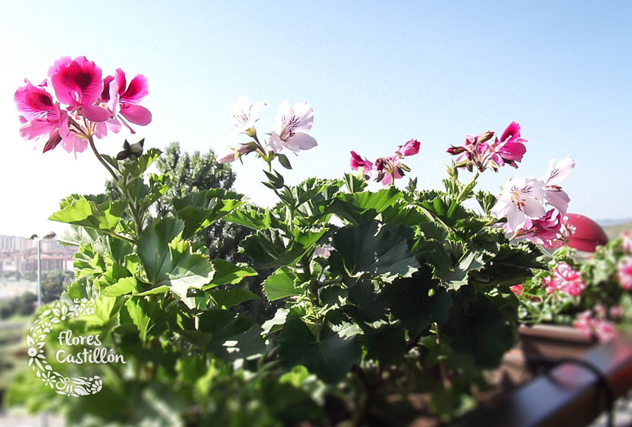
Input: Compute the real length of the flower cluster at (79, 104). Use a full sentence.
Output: The overall length of the flower cluster at (79, 104) works out to 11 cm.
